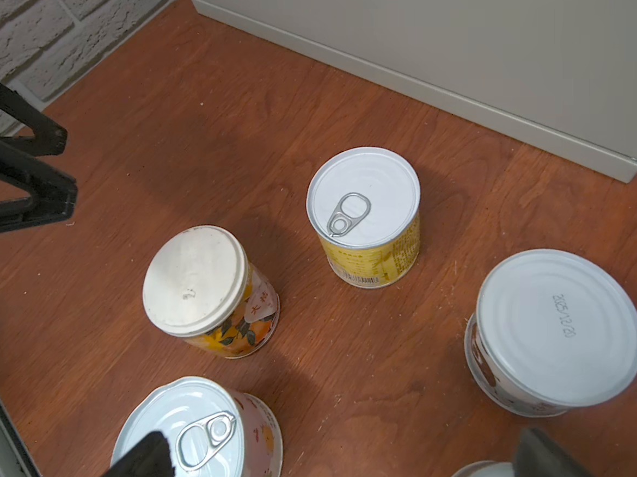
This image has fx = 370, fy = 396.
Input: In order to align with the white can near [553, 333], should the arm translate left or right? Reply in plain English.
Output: From the hand's current position, the white can near [553, 333] is to the right.
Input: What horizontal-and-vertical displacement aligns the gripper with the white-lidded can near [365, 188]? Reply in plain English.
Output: Lining the jaws up with the white-lidded can near [365, 188] requires a translation of 1.9 cm right and 0.6 cm up.
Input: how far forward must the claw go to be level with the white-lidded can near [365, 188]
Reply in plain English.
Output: The approach-axis offset between the TCP and the white-lidded can near [365, 188] is 17.2 cm.
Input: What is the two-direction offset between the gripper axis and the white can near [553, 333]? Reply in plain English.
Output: The sideways and vertical offset from the gripper's axis to the white can near [553, 333] is 10.8 cm right and 3.4 cm down.
